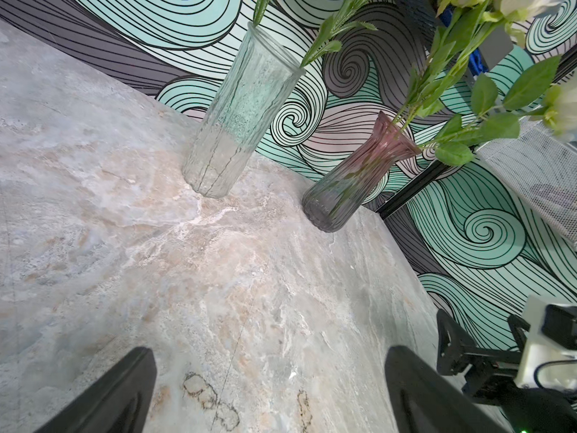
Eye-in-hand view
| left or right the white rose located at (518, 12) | right |
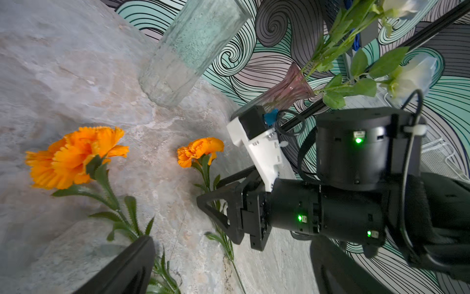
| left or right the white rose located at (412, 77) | right |
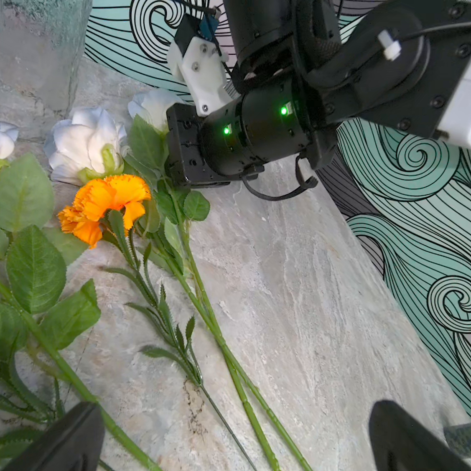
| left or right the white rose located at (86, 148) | left |
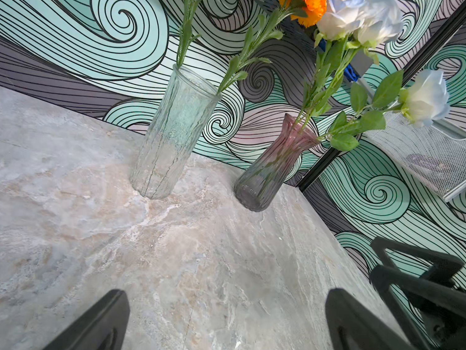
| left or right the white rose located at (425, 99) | right |
